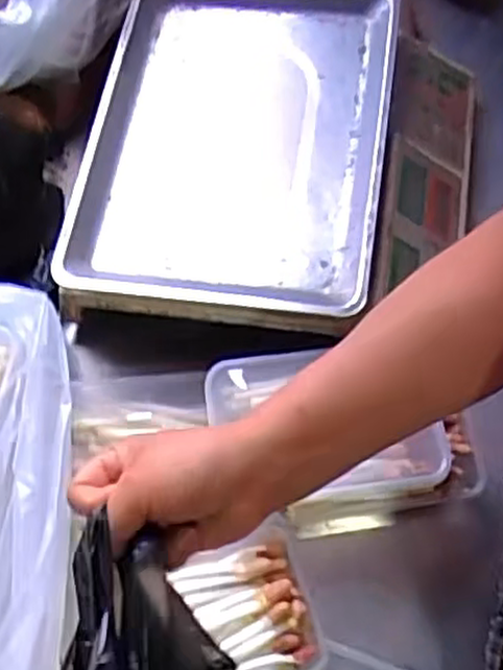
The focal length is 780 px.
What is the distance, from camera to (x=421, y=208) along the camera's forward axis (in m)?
0.68

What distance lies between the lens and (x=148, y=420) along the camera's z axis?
2.039 feet

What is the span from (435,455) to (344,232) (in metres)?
0.19

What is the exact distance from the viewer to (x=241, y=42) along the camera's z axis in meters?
0.73

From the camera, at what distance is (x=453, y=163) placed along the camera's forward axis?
73.3cm

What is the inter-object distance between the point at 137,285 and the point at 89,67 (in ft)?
0.91

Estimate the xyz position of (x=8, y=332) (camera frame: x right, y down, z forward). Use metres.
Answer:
(-0.173, -0.001, 0.555)

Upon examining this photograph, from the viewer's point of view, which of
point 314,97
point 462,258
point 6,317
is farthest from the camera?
point 314,97

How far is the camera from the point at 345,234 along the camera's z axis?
2.059 ft

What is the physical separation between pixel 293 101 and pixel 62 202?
246 mm

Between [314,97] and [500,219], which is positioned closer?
[500,219]

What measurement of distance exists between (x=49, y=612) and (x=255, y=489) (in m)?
0.15

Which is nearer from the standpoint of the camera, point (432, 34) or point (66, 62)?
point (66, 62)

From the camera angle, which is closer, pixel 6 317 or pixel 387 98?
pixel 6 317

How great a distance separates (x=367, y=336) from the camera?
42.6 cm

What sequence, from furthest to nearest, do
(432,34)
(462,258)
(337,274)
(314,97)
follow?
(432,34) > (314,97) > (337,274) > (462,258)

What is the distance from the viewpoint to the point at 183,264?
0.62 m

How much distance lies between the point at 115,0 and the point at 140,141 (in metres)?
0.15

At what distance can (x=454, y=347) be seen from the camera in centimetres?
42.4

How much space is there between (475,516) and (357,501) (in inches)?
4.70

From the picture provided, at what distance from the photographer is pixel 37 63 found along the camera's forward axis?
0.71m

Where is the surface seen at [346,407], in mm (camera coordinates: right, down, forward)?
(50, 39, 408)

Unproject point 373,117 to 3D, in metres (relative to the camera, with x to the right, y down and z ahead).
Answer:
(0.105, -0.187, 0.693)
